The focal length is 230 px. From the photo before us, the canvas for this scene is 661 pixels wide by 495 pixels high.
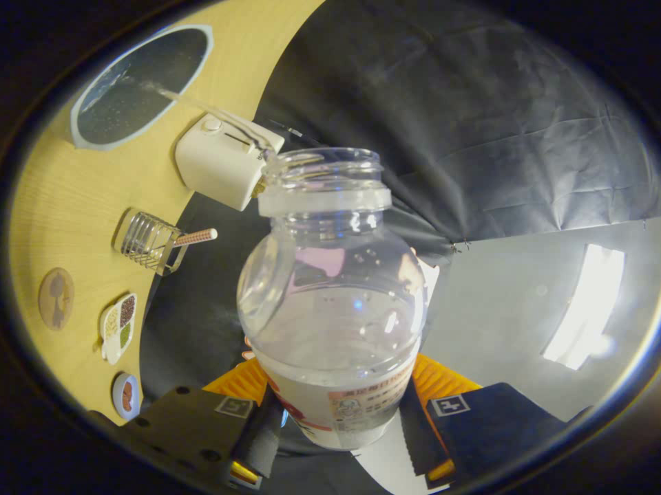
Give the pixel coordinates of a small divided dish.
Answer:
(118, 326)

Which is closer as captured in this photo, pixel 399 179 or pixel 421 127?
pixel 421 127

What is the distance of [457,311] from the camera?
1.234m

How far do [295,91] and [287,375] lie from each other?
32.26 inches

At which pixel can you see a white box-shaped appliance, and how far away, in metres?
(223,165), 0.281 metres

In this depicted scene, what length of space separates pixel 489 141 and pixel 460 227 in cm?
74.1

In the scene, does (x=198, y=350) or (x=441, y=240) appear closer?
(x=198, y=350)

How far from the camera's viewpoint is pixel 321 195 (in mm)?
66

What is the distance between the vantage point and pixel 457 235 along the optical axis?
4.159 ft

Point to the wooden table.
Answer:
(78, 199)

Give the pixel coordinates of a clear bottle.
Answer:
(333, 302)

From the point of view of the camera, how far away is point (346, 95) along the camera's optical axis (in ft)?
1.782

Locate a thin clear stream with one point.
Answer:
[202,106]

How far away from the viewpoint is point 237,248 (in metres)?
0.683

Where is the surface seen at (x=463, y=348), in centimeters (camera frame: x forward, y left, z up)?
(110.1, -82.8, -72.9)

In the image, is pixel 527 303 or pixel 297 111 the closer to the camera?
pixel 297 111

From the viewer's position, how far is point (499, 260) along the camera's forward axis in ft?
3.807

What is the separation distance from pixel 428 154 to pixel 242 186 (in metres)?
0.687

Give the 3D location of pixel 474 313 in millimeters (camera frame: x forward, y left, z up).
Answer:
(1156, -897, -474)

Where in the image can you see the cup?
(140,82)

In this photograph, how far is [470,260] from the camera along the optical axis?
1311 millimetres

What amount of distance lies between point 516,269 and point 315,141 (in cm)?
140.0

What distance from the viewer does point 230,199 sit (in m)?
0.401
